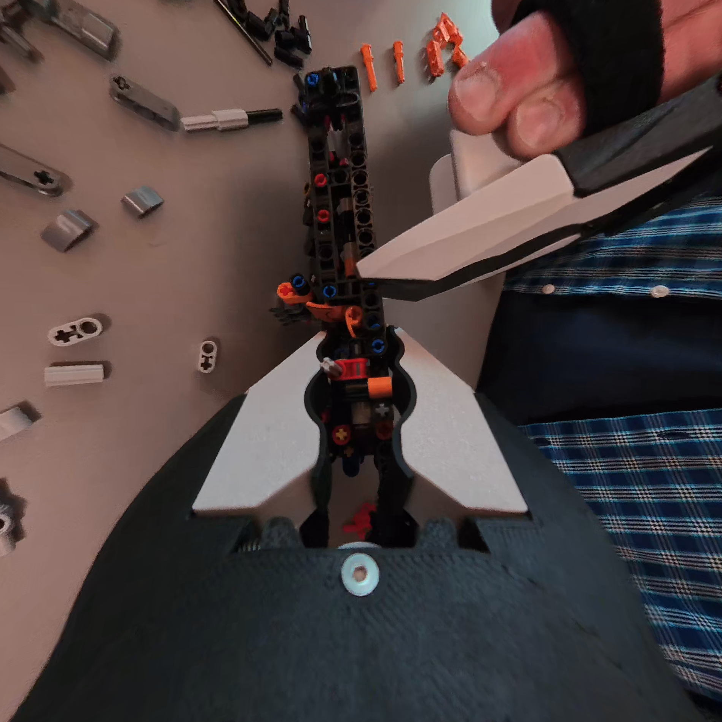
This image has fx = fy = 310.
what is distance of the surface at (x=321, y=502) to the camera About 7.7cm.
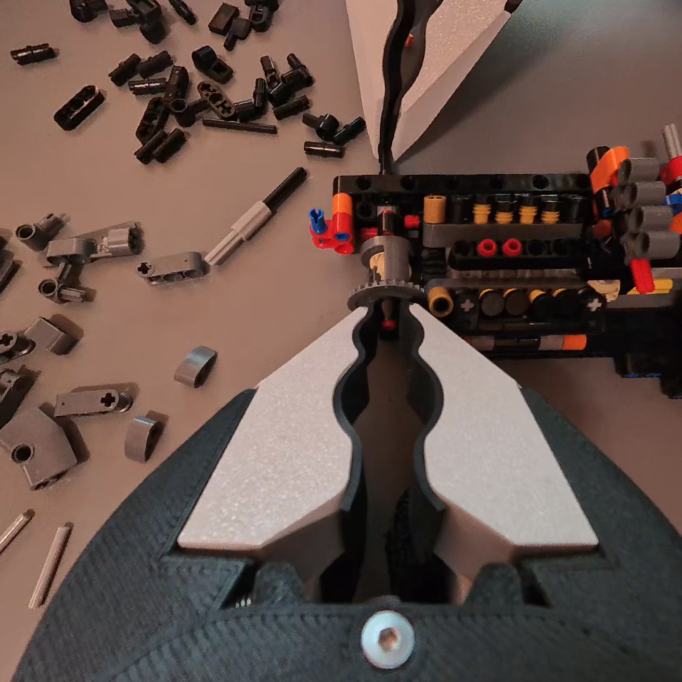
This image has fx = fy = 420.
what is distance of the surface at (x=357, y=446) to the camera About 7.9cm.
